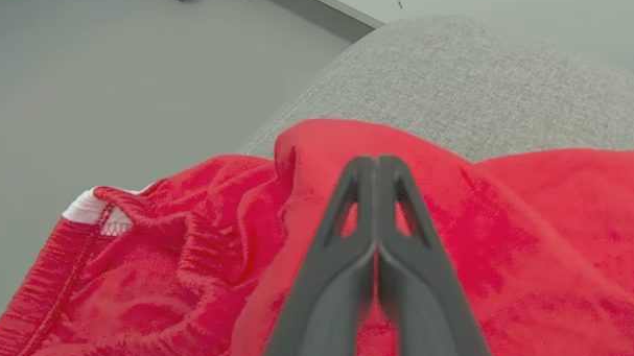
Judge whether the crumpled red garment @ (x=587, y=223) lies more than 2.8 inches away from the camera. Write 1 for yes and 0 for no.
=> 1
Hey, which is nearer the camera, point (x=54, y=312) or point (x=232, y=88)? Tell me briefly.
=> Point (x=54, y=312), it seems.
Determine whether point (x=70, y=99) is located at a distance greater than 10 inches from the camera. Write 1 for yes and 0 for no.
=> 1
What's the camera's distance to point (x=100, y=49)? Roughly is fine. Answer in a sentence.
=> It's about 30 inches away.
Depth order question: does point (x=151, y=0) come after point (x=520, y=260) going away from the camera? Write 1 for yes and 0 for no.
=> 1
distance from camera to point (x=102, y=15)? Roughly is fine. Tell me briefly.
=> Roughly 32 inches.
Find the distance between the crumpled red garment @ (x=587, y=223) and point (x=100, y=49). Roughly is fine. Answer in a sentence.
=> The distance is about 30 inches.
